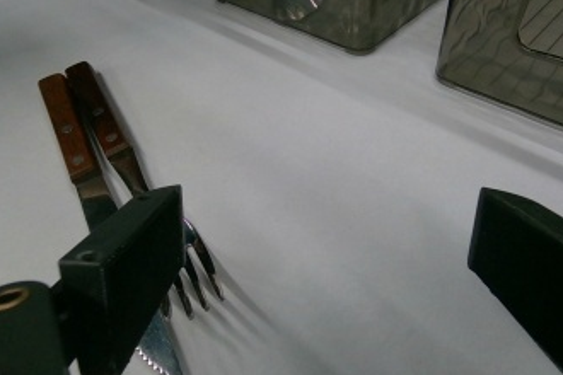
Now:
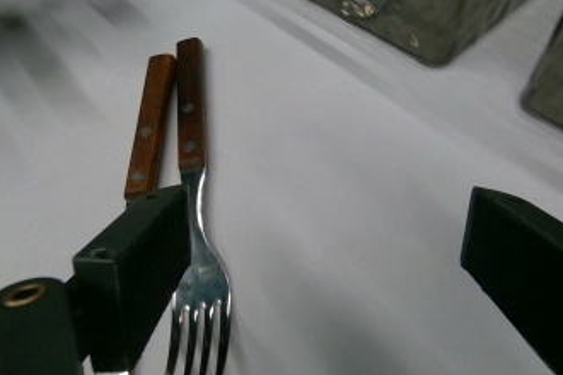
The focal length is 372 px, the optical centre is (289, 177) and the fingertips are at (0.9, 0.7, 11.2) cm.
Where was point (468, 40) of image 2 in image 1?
[387, 30]
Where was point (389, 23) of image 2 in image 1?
[318, 21]
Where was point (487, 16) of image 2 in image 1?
[401, 9]
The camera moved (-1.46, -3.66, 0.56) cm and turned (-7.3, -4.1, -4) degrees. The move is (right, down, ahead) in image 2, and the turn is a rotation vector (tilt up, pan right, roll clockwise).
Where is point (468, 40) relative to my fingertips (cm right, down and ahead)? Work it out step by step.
Match in image 1: (387, 30)
Lens distortion: small
Corrected for the turn = (387, 30) rotated by (7.3, 4.1, 4) degrees = (436, -23)
Disparity in y = -23 - 40 = -63 px
Pixels from centre = -23 - 177 = -200 px
Depth = (focal length · move down - pixels from centre · move ahead) / disparity = (372 · (-3.66) - (-200) · 0.56) / (-63) = (-1361.52 - (-112)) / (-63) = -1249.52 / (-63) = 19.8 cm
Right of the camera = (x - centre x) · depth / focal length = (468 - 289) · 19.8 / 372 = 9.5 cm
Down from the camera = (y - centre y) · depth / focal length = (40 - 177) · 19.8 / 372 = -7.3 cm
Offset = (right, down, depth) - fingertips = (9.5, -7.3, 19.8) - (0.9, 0.7, 11.2) = (8.6, -8.0, 8.6) cm
Would the fingertips close on that exact spot? no
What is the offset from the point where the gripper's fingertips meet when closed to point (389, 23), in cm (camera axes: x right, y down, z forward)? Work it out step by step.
Match in image 1: (318, 21)
Lens distortion: small
Corrected for the turn = (318, 21) rotated by (7.3, 4.1, 4) degrees = (361, -36)
Disparity in y = -36 - 23 = -59 px
Pixels from centre = -36 - 177 = -213 px
Depth = (focal length · move down - pixels from centre · move ahead) / disparity = (372 · (-3.66) - (-213) · 0.56) / (-59) = (-1361.52 - (-119.28)) / (-59) = -1242.24 / (-59) = 21.1 cm
Right of the camera = (x - centre x) · depth / focal length = (389 - 289) · 21.1 / 372 = 5.7 cm
Down from the camera = (y - centre y) · depth / focal length = (23 - 177) · 21.1 / 372 = -8.7 cm
Offset = (right, down, depth) - fingertips = (5.7, -8.7, 21.1) - (0.9, 0.7, 11.2) = (4.8, -9.4, 9.9) cm
Would the fingertips close on that exact spot? no
